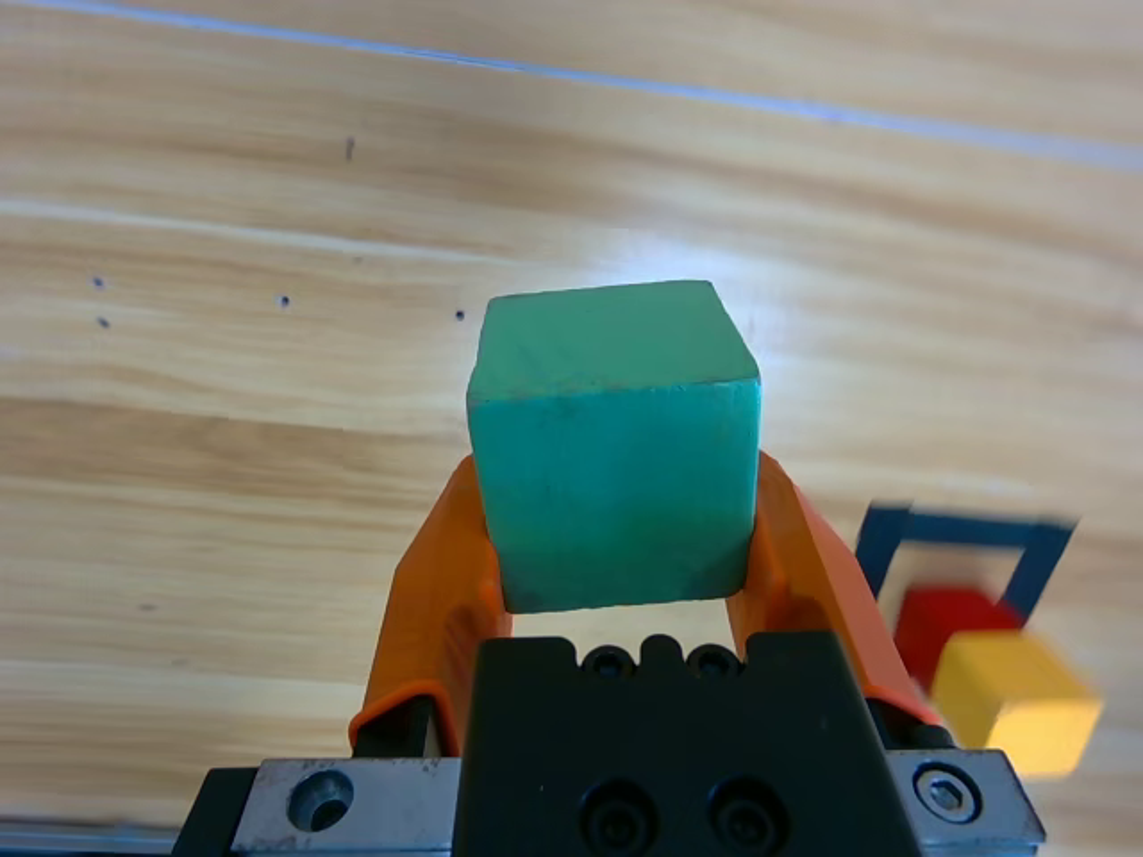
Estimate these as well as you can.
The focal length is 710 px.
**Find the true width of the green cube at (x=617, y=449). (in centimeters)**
4.1 cm.

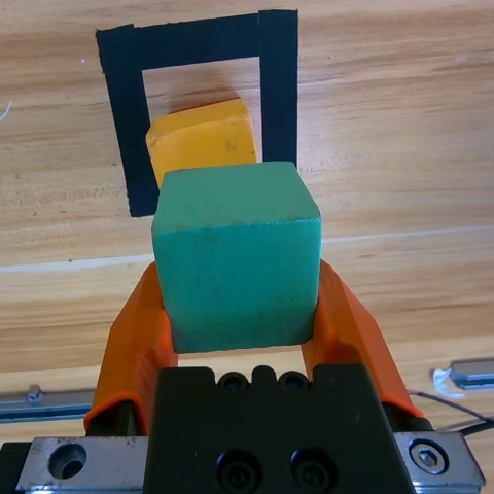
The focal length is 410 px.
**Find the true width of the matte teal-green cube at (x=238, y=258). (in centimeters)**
4.0 cm.

